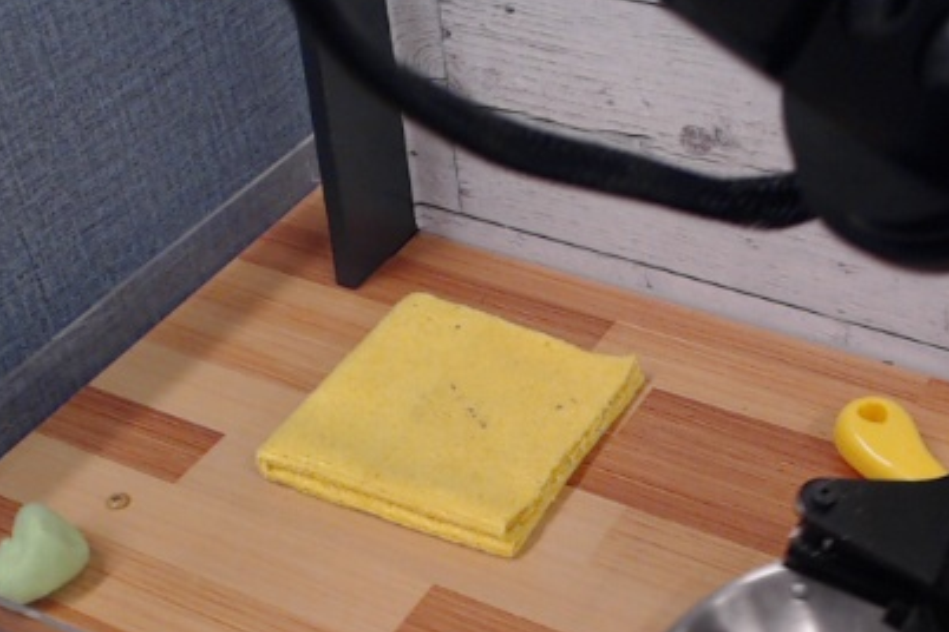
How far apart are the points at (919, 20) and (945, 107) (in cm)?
1.2
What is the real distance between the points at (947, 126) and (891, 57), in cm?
1.4
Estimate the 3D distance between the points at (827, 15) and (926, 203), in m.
0.03
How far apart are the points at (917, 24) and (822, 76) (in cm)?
1.2
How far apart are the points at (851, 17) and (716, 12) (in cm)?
1.8
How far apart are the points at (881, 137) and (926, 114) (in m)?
0.006
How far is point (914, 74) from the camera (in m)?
0.15
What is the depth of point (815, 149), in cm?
18.0
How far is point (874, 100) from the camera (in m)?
0.15
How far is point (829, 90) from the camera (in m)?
0.14
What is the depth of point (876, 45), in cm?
14.4
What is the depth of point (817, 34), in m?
0.14
